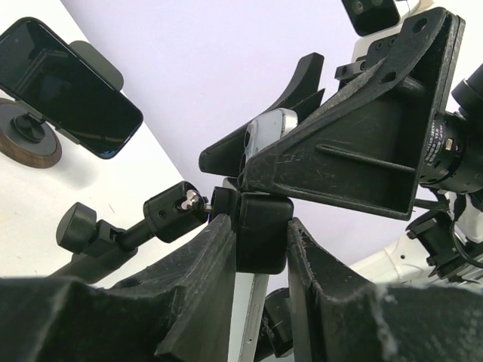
From the camera's perspective, if the gripper moves sideways to knock the black phone at column 30, row 64 aside, is the gripper side closest to the black phone at column 30, row 64 its right or left? Answer in JSON. Answer: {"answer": "left"}
Which way should the gripper drift, right or left, to steer clear of the low stand at column 14, row 130? Answer in JSON. Answer: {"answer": "right"}
To drag the low stand at column 14, row 130 away from the centre of the photo, which way should it be pulled, left or right? Answer in JSON. Answer: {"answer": "left"}
